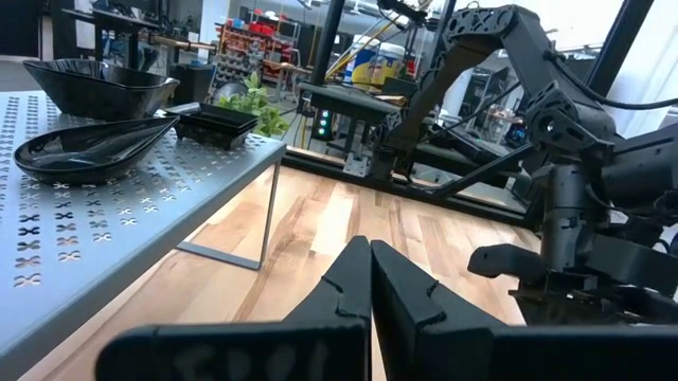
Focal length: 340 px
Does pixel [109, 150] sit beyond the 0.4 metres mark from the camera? nope
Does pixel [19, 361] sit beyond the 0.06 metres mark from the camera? yep
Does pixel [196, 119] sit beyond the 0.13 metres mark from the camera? yep
